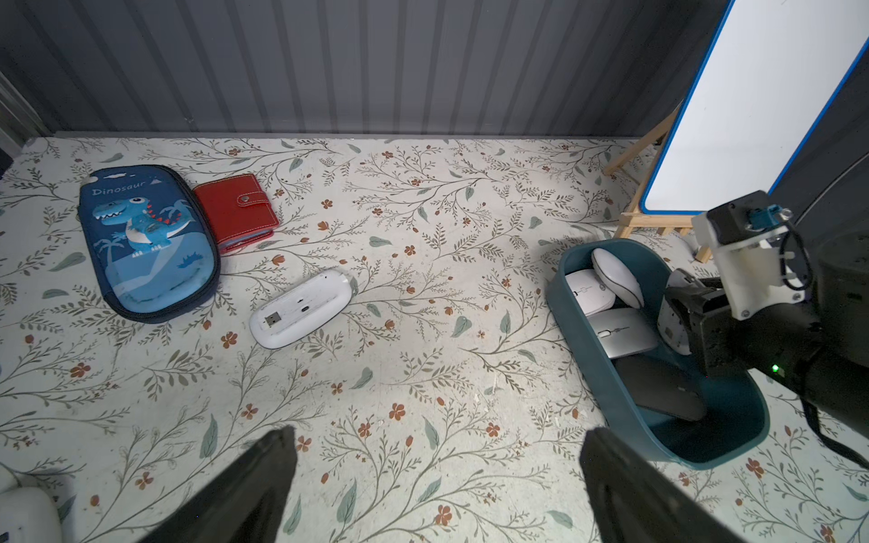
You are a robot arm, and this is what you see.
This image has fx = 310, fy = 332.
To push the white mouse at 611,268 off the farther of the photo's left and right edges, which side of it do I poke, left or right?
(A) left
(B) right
B
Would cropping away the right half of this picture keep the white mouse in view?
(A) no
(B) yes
A
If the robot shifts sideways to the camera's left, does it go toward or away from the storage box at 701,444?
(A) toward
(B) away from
B
